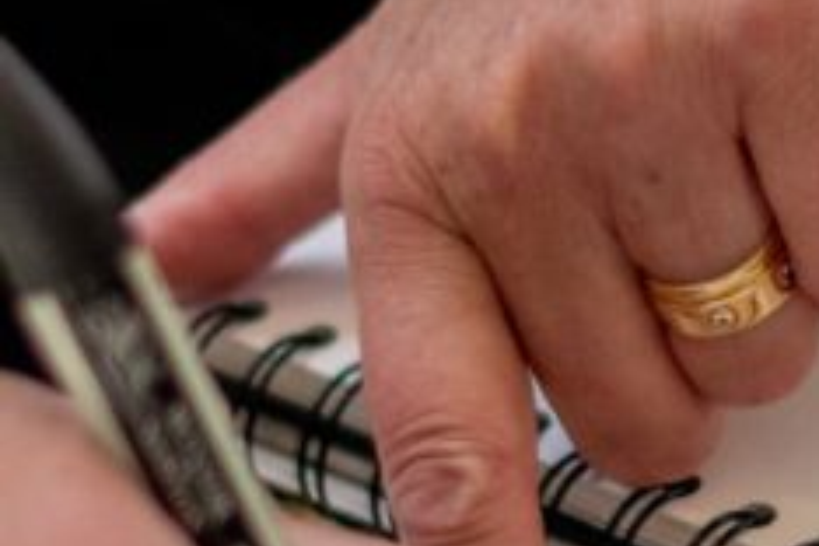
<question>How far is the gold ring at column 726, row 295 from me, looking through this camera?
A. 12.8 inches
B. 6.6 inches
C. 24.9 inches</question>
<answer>C</answer>
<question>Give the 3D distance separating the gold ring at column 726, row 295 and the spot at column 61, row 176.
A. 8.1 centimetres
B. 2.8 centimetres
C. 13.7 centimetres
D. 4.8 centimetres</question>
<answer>C</answer>
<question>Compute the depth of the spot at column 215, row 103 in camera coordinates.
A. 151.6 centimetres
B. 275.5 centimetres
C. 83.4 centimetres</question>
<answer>C</answer>
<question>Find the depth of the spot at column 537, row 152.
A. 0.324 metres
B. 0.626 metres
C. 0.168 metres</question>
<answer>B</answer>
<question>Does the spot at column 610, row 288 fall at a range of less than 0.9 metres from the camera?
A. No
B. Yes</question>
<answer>B</answer>
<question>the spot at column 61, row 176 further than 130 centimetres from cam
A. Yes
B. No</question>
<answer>B</answer>
